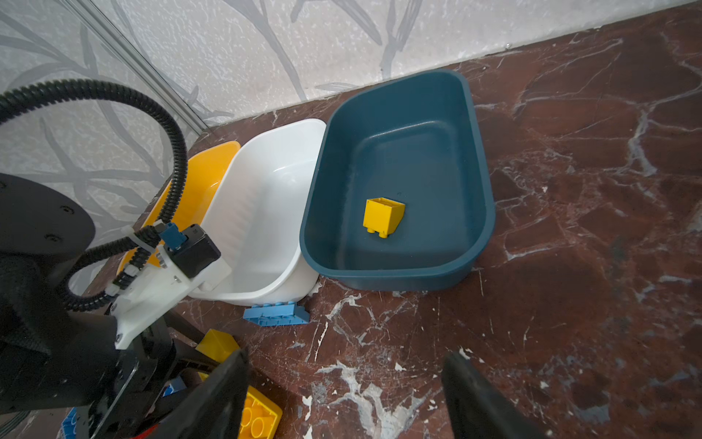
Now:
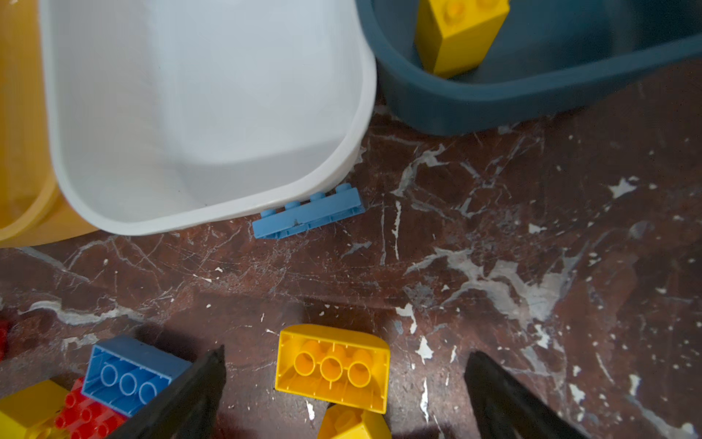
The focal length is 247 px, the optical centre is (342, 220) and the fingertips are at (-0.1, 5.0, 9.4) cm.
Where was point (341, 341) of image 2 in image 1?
[258, 399]
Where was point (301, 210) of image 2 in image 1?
[267, 309]
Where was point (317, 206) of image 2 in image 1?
[274, 309]
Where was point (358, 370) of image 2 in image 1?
[257, 424]
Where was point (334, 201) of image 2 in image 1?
[282, 309]
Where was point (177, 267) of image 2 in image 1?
[210, 327]
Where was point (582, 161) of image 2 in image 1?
[438, 328]
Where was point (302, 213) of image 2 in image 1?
[267, 310]
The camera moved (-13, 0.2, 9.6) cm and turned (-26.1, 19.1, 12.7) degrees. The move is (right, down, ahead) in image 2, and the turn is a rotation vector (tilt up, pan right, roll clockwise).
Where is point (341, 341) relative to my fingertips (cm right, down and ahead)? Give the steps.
Same point in image 1: (258, 399)
Lens distortion: small
Without the rotation = (258, 399) rotated by (26.1, -19.1, -12.7) degrees = (211, 296)
Disparity in x = 211 - 341 = -130 px
Pixels from centre = 211 - 342 = -131 px
Depth = (focal length * move right - pixels from centre * move ahead) / disparity = (247 * (-13) - (-131) * 9.6) / (-130) = (-3211 - (-1257.6)) / (-130) = -1953.4 / (-130) = 15.0 cm
Right of the camera ≈ 0.0 cm
Down from the camera ≈ 6.8 cm
Offset = (right, down, depth) - fingertips = (0.0, 6.8, 15.0) - (-0.1, 5.0, 9.4) = (0.1, 1.8, 5.6) cm
Between the fingers? no
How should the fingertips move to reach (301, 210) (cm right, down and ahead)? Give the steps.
Same point in image 1: (267, 309)
Lens distortion: small
Without the rotation = (267, 309) rotated by (26.1, -19.1, -12.7) degrees = (185, 222)
Disparity in x = 185 - 301 = -116 px
Pixels from centre = 185 - 342 = -157 px
Depth = (focal length * move right - pixels from centre * move ahead) / disparity = (247 * (-13) - (-157) * 9.6) / (-116) = (-3211 - (-1507.2)) / (-116) = -1703.8 / (-116) = 14.7 cm
Right of the camera = (x - centre x) * depth / focal length = (301 - 342) * 14.7 / 247 = -2.4 cm
Down from the camera = (y - centre y) * depth / focal length = (210 - 220) * 14.7 / 247 = -0.6 cm
Offset = (right, down, depth) - fingertips = (-2.4, -0.6, 14.7) - (-0.1, 5.0, 9.4) = (-2.3, -5.6, 5.3) cm
Between the fingers? no
